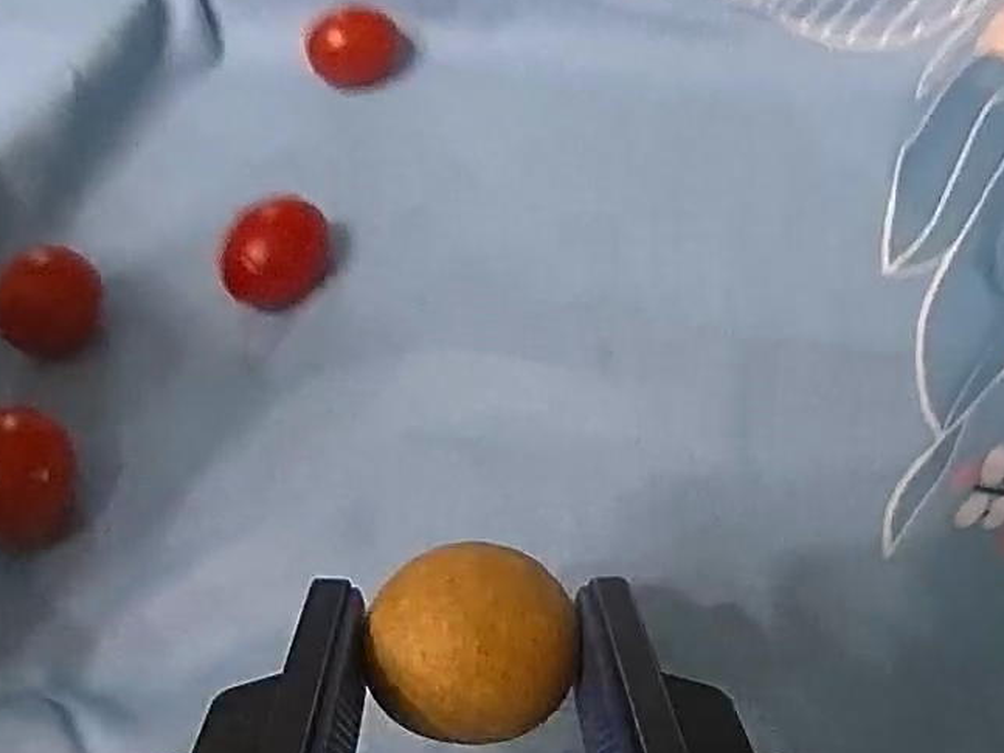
### How much jaw opening does the yellowish fruit seen at (469, 629) require, in inches?
approx. 1.0 inches

### What's the 3D distance the blue floral cloth seen at (865, 152) to the yellowish fruit seen at (469, 629), in inches?
approx. 7.5 inches

### What distance separates the blue floral cloth from the camera, in inches?
approx. 9.4 inches

### Let me know the depth of the yellowish fruit seen at (469, 629). [inches]
approx. 4.2 inches

